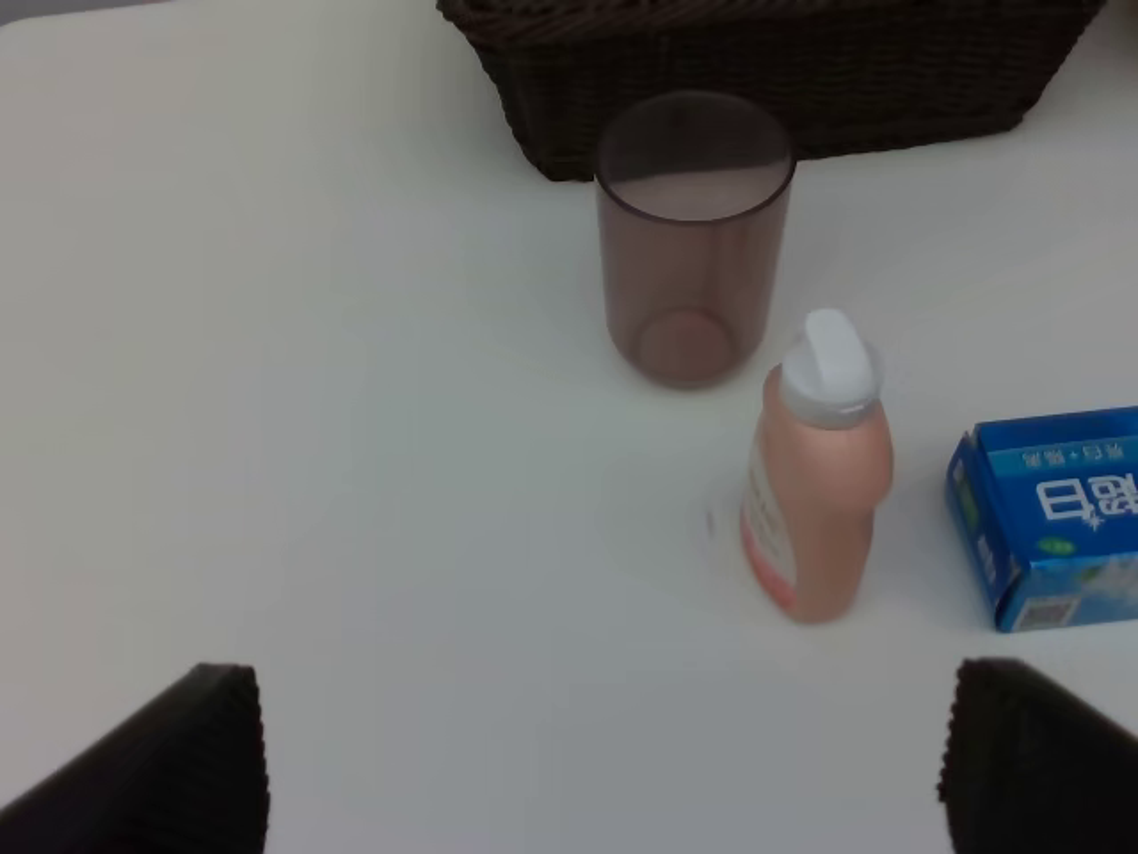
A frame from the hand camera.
the cup real width: 0.067 m.
max dimension of the cup: 0.116 m.
